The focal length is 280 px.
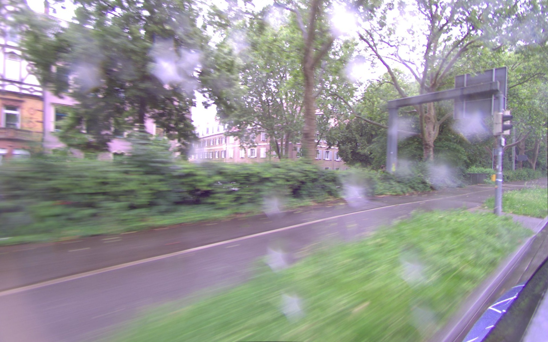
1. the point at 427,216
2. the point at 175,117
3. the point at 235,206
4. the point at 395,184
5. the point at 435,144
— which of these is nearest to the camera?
the point at 427,216

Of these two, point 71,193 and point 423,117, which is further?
point 423,117

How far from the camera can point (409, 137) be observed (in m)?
20.7

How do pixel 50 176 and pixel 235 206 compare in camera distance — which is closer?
pixel 50 176

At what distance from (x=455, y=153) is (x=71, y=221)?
20.9 m

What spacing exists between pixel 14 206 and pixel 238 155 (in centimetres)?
5254

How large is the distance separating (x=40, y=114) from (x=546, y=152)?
263 ft

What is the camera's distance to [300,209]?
827 centimetres

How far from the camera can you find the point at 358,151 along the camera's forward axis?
116ft

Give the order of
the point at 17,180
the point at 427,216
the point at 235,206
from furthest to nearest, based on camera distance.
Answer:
the point at 235,206, the point at 427,216, the point at 17,180

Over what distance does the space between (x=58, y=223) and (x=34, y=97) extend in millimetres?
25573

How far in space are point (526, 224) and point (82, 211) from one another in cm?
966

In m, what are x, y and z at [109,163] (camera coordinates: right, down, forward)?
(-3.36, -0.09, 5.93)

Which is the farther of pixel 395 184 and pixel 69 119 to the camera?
pixel 69 119

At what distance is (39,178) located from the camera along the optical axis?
4652mm

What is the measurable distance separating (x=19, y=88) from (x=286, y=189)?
82.8 feet

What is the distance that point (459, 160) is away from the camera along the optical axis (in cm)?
1969

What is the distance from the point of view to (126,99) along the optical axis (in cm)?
1669

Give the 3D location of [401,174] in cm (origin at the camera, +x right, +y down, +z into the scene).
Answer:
(667, 34, 1437)

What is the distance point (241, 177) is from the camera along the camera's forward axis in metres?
7.31

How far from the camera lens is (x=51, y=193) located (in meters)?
5.10

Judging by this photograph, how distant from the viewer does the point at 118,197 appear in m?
5.56

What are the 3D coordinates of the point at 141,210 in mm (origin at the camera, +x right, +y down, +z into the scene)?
(-2520, 806, 5558)
